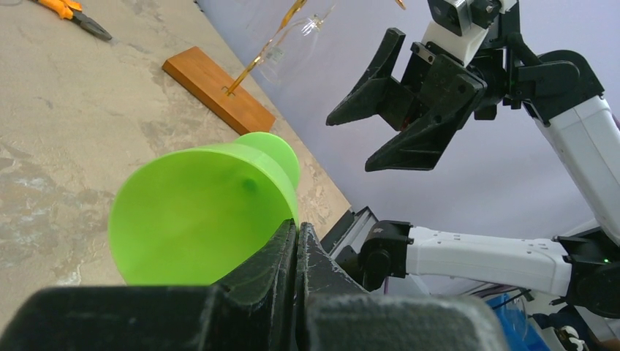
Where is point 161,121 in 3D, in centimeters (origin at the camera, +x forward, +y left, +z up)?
(45.4, 22.4, 8.2)

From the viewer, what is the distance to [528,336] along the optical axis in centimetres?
79.4

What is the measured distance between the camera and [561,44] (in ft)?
1.915

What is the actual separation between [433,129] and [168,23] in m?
0.590

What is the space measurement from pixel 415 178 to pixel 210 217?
650 millimetres

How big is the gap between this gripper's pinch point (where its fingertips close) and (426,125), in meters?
0.196

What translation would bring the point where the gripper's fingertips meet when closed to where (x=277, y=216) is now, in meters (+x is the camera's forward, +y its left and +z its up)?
(0.014, 0.011, 0.004)

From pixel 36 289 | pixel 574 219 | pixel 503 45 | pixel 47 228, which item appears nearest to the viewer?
pixel 36 289

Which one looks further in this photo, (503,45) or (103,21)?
(103,21)

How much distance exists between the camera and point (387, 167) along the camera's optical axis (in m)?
0.317

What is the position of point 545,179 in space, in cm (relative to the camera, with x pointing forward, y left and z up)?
(63.6, -47.3, -0.3)

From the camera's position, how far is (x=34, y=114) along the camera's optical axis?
12.87 inches

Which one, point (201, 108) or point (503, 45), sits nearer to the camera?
point (503, 45)

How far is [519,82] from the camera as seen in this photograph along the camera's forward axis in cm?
34.4

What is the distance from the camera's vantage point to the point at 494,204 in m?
0.685

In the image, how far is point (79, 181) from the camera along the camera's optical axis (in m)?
0.320

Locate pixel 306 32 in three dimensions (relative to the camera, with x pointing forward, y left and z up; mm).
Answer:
(446, 12, 207)

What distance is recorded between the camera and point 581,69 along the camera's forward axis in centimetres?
32.9

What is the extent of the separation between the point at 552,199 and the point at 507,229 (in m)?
0.106

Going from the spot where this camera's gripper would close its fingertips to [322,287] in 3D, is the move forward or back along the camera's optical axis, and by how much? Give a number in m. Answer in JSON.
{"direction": "back", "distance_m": 0.072}

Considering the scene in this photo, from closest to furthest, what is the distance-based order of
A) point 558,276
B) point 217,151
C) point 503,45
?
point 217,151 < point 503,45 < point 558,276

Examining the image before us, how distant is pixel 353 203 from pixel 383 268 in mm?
370

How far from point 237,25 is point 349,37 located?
315 mm

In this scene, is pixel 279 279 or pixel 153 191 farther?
pixel 153 191

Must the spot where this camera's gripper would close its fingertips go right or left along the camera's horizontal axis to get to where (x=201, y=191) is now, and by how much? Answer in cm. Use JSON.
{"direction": "left", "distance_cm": 4.6}

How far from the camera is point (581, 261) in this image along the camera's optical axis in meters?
0.370

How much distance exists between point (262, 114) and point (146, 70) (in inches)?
8.83
